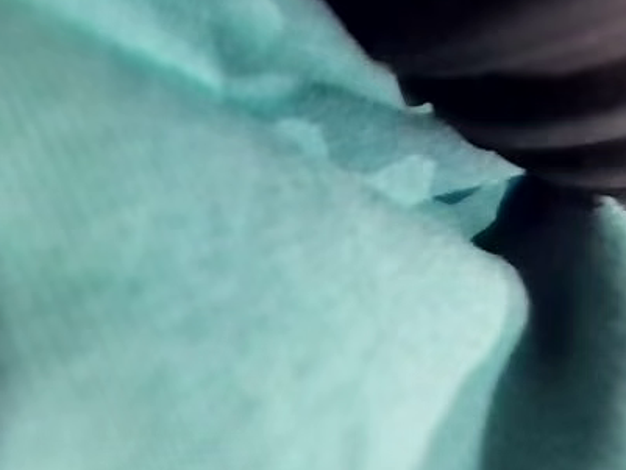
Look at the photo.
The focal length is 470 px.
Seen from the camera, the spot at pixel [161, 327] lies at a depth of 5.0cm.
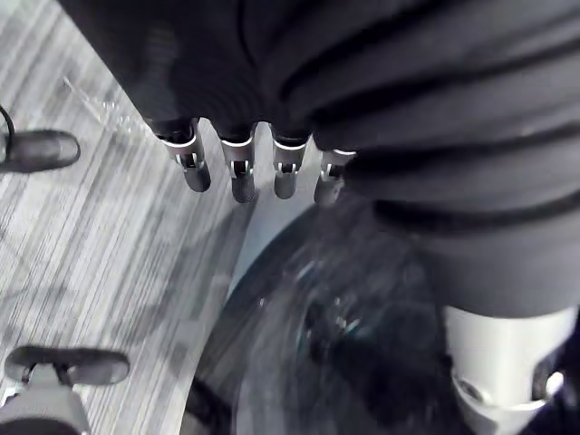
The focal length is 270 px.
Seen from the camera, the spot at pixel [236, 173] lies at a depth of 17.6cm.
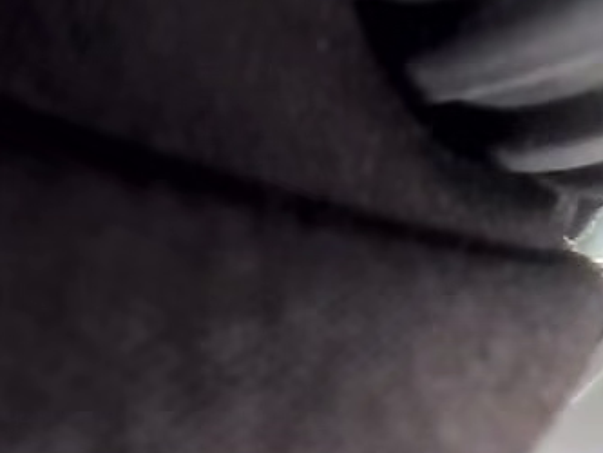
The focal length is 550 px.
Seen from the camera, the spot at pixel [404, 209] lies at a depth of 6.0cm.
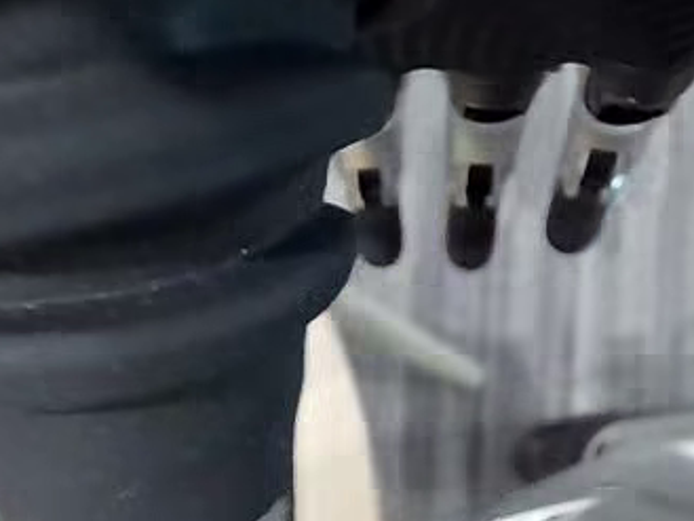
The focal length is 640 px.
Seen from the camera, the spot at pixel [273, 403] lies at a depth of 6.5cm.
